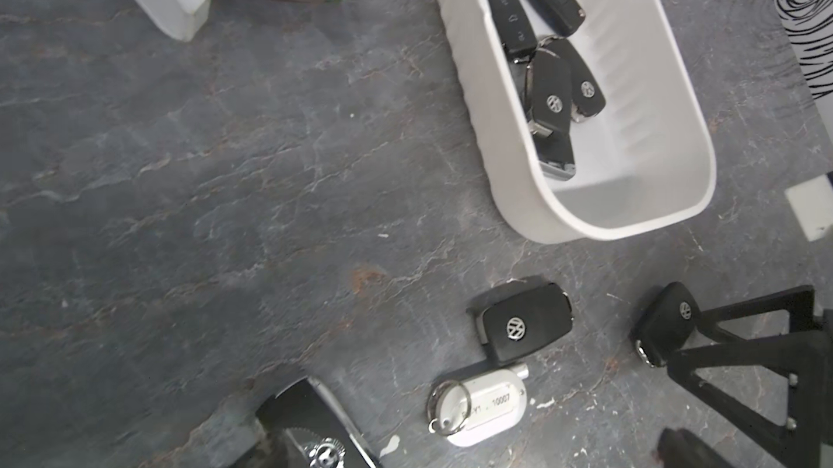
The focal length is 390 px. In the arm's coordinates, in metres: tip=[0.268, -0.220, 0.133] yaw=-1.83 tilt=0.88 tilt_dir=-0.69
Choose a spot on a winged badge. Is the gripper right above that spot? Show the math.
Winged badge: at (329, 463)
Going straight down, the gripper lands at: (365, 401)
Error right in the picture ≈ -0.017 m
Error up in the picture ≈ -0.021 m
Picture right, in the arm's axes = (cos(yaw), sin(yaw)) = (cos(-1.83), sin(-1.83)) = (-0.256, -0.967)
Picture up, in the arm's axes = (-sin(yaw), cos(yaw)) = (0.967, -0.256)
Move = error right · picture right + error up · picture up = -0.017 · (-0.256, -0.967) + (-0.021) · (0.967, -0.256) = (-0.016, 0.022) m
Goal = tip + move = (0.268, -0.220) + (-0.016, 0.022) = (0.252, -0.198) m
Length of the move = √((-0.016)² + 0.022²) = 0.027 m
Lined up (within 0.02 m)? 0.027 ≥ 0.02, so no
